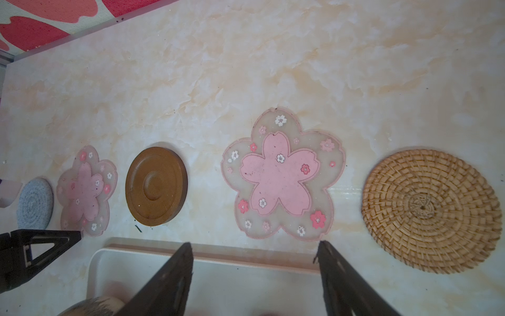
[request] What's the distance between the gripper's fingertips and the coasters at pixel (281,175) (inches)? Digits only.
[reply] 5.2
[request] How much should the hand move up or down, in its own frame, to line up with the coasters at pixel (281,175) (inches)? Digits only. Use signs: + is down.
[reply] 1.4
